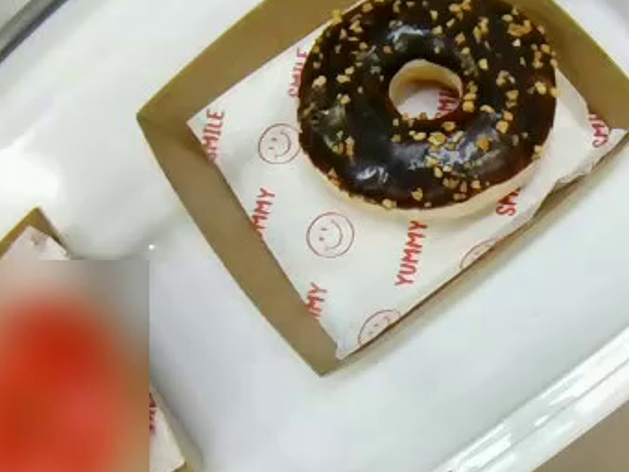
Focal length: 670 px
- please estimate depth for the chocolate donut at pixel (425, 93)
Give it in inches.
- Maybe 9.5 inches.
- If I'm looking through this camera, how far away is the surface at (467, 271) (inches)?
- That's 8.7 inches.
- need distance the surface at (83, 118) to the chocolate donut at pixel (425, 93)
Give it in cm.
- It comes to 16.4 centimetres.
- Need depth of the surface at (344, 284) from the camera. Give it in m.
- 0.242 metres or so.
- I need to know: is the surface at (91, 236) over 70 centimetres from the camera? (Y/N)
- N
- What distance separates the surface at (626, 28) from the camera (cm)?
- It's roughly 23.1 centimetres from the lens.
